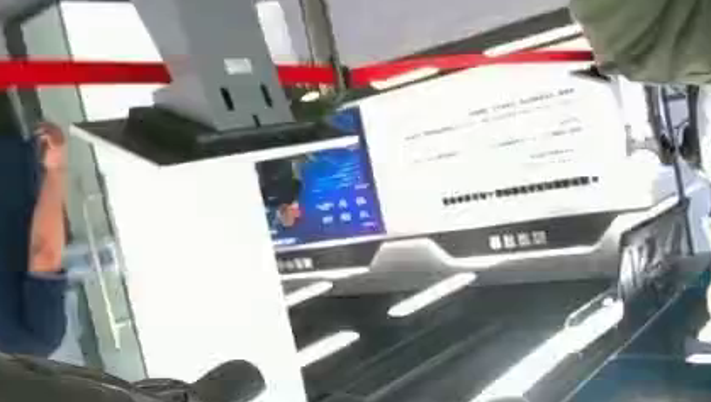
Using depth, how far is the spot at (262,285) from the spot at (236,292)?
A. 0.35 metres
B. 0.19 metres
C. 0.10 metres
B. 0.19 metres
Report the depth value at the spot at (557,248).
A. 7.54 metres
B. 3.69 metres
A. 7.54 metres
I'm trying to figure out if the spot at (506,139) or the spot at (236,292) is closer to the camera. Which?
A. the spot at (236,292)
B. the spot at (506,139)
A. the spot at (236,292)
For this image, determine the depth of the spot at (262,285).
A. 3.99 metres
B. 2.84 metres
A. 3.99 metres
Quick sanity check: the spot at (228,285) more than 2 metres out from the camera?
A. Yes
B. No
A. Yes
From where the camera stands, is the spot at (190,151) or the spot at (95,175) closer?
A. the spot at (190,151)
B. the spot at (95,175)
A. the spot at (190,151)
